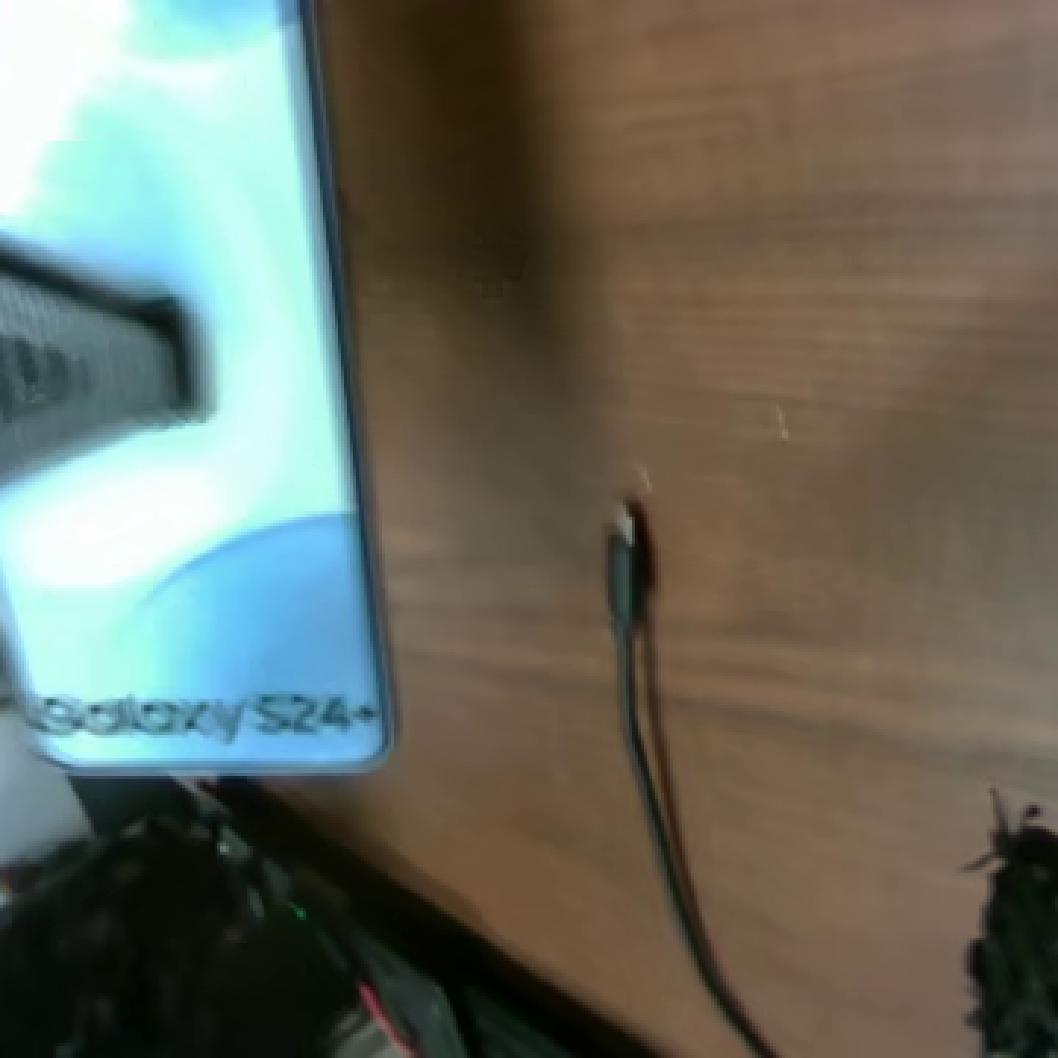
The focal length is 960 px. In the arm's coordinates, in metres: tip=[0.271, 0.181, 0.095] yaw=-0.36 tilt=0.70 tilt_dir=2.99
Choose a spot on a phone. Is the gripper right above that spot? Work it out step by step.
Phone: pixel (104, 127)
Where the gripper would land: (1013, 474)
Error right in the picture ≈ -0.121 m
Error up in the picture ≈ 0.054 m
Picture right, in the arm's axes = (cos(yaw), sin(yaw)) = (cos(-0.36), sin(-0.36)) = (0.936, -0.352)
Picture up, in the arm's axes = (-sin(yaw), cos(yaw)) = (0.352, 0.936)
Move = error right · picture right + error up · picture up = -0.121 · (0.936, -0.352) + 0.054 · (0.352, 0.936) = (-0.094, 0.093) m
Target = tip + move = (0.271, 0.181) + (-0.094, 0.093) = (0.177, 0.274) m
Length of the move = √((-0.094)² + 0.093²) = 0.132 m
Lined up (within 0.02 m)? 0.132 ≥ 0.02, so no
